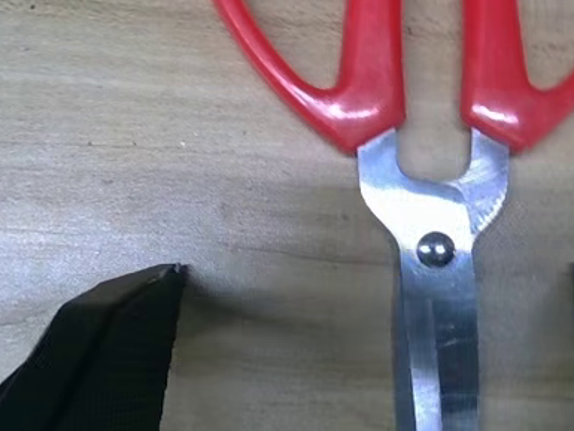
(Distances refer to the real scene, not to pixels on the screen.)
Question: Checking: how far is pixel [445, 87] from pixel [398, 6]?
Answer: Approximately 0.6 inches.

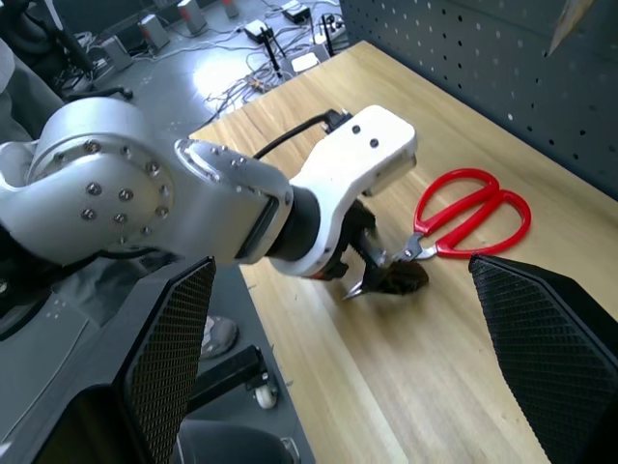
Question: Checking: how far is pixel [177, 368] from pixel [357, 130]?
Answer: Approximately 7.9 inches.

